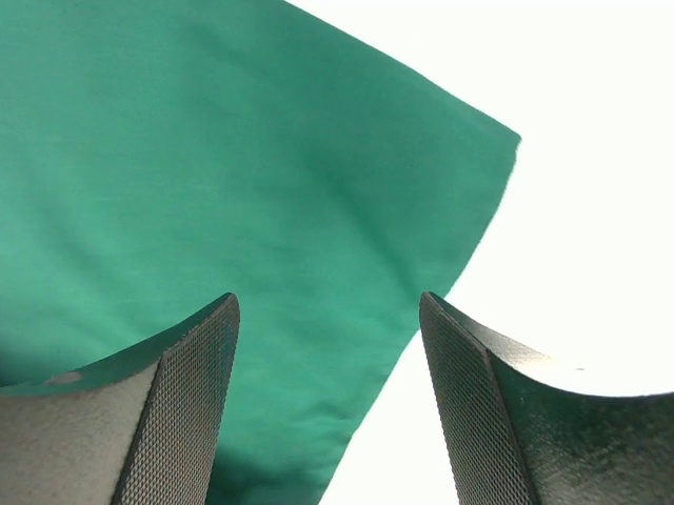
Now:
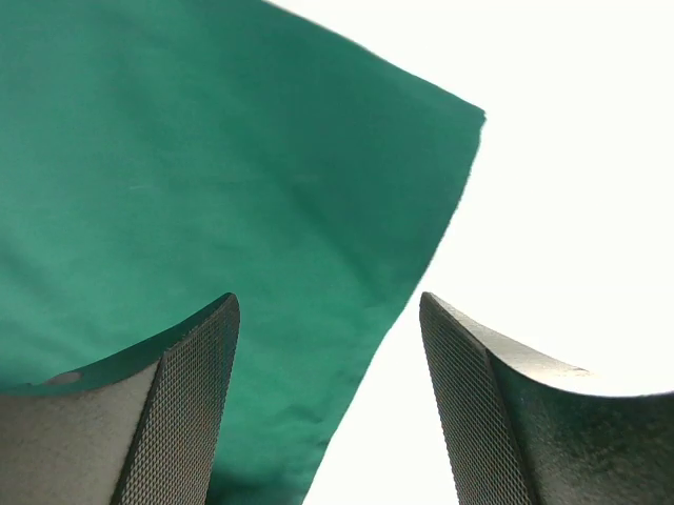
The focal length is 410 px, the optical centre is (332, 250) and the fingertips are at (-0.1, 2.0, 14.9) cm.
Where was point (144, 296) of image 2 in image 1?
[194, 290]
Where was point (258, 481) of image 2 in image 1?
[280, 475]
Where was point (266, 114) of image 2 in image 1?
[323, 123]
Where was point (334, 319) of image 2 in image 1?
[368, 318]
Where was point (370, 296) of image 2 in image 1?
[404, 297]
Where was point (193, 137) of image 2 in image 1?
[253, 140]
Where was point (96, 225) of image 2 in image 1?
[155, 219]
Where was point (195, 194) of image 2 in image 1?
[250, 194]
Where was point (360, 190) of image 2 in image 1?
[403, 198]
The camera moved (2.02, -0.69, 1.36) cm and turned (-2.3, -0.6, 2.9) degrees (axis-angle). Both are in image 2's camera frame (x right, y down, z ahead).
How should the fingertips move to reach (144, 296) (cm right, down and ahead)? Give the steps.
Match in image 1: (194, 290)
Lens distortion: small
With the camera's turn undone = (194, 290) rotated by (2.3, 0.6, -2.9) degrees = (201, 280)
Shift in x = 201 − 144 = 57 px
Pixels from centre = 201 − 332 = -131 px
Depth = (focal length × move right − pixels from centre × move ahead) / shift = (410 × 2.02 − (-131) × 1.36) / 57 = (828.2 − (-178.16)) / 57 = 1006.36 / 57 = 17.7 cm
Right of the camera = (x − centre x) × depth / focal length = (144 − 332) × 17.7 / 410 = -8.1 cm
Down from the camera = (y − centre y) × depth / focal length = (296 − 250) × 17.7 / 410 = 2.0 cm
Offset = (right, down, depth) − fingertips = (-8.1, 2.0, 17.7) − (-0.1, 2.0, 14.9) = (-8.0, 0.0, 2.8) cm
If I closed now, would that point be between the fingertips? no
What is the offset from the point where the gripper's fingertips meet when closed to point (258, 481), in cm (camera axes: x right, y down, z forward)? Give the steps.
Match in image 1: (280, 475)
Lens distortion: small
With the camera's turn undone = (280, 475) rotated by (2.3, 0.6, -2.9) degrees = (296, 456)
Shift in x = 296 − 258 = 38 px
Pixels from centre = 296 − 332 = -36 px
Depth = (focal length × move right − pixels from centre × move ahead) / shift = (410 × 2.02 − (-36) × 1.36) / 38 = (828.2 − (-48.96)) / 38 = 877.16 / 38 = 23.1 cm
Right of the camera ≈ -4.2 cm
Down from the camera ≈ 13.2 cm
Offset = (right, down, depth) − fingertips = (-4.2, 13.2, 23.1) − (-0.1, 2.0, 14.9) = (-4.1, 11.2, 8.2) cm
If I closed now, would that point be between the fingertips? no
